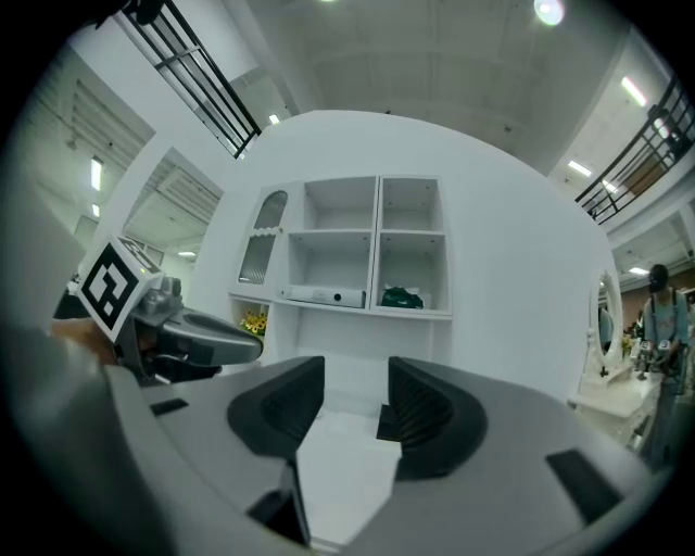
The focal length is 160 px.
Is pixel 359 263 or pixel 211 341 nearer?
pixel 211 341

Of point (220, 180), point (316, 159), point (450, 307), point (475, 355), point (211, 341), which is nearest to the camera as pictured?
point (211, 341)

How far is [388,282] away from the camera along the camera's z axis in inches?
32.07

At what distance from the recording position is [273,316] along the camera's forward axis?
2.129 ft

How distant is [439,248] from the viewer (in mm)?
647

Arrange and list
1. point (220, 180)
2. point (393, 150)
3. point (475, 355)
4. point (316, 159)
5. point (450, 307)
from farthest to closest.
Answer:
point (220, 180) > point (316, 159) > point (393, 150) > point (475, 355) > point (450, 307)

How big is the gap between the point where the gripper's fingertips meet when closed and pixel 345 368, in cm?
75.7

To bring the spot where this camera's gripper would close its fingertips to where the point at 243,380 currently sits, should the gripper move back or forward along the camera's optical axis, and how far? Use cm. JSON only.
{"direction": "back", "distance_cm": 4.2}

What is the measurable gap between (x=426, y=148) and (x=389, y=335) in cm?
135.2

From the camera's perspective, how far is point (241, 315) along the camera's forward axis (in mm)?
755

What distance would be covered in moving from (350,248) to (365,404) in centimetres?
78.5

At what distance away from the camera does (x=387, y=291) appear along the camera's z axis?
2.033ft

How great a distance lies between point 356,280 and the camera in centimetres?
85.0

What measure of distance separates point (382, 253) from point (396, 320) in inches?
13.16

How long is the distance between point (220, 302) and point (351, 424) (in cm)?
115.1

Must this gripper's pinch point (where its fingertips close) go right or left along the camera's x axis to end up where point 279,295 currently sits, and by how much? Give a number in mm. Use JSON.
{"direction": "left", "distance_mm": 305}

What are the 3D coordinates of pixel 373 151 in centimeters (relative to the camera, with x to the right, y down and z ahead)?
(17.1, -96.0, 107.7)

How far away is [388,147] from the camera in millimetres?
1066

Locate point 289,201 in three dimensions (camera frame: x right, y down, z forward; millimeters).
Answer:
(-318, -389, 778)

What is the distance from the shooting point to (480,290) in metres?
0.70

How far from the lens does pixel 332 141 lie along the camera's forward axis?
1216mm

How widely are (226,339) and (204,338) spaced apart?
0.071ft

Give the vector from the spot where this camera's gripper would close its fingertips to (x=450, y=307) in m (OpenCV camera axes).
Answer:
(0.343, 0.054, 0.395)

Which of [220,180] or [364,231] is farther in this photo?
[220,180]

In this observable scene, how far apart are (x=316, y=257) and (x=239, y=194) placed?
1.18 metres

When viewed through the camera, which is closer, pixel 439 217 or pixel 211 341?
pixel 211 341

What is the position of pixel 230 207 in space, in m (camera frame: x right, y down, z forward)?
(-1.144, -0.654, 1.295)
